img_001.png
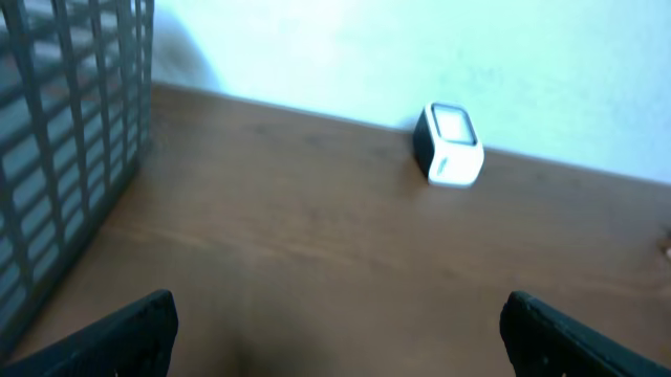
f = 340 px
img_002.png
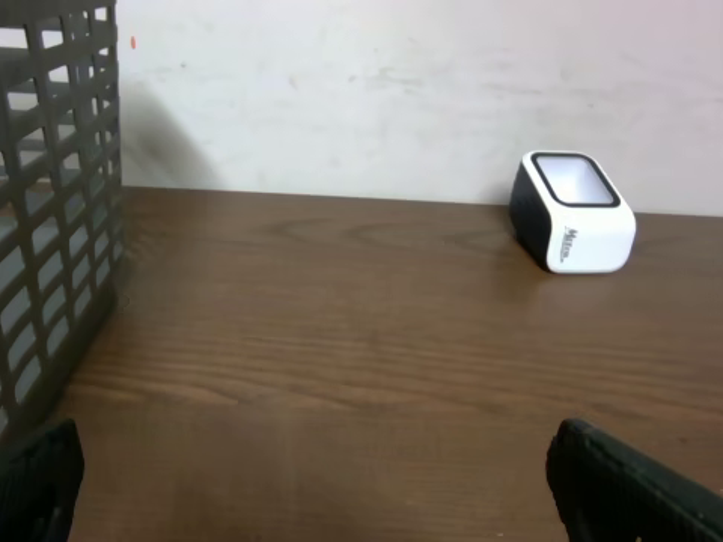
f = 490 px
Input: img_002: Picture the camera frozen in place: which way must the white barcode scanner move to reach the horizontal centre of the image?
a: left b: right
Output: a
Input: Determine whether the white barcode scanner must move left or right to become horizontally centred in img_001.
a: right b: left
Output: b
